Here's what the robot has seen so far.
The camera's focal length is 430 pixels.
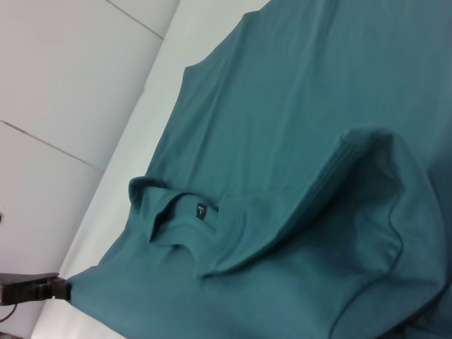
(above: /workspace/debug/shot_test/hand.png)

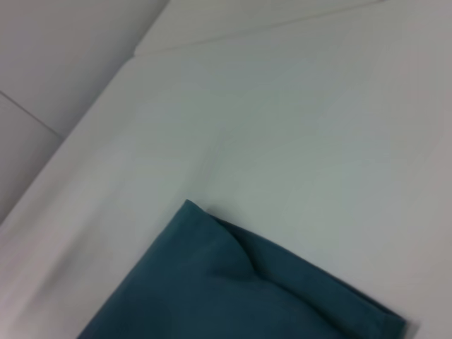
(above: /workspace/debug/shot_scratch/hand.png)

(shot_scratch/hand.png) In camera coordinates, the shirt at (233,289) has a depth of 311 mm.
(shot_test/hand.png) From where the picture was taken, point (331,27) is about 421 mm away.
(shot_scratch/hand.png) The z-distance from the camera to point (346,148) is 345 mm.
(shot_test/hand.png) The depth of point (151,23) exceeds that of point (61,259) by 201 mm.
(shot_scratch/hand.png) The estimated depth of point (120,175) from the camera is 585 mm.
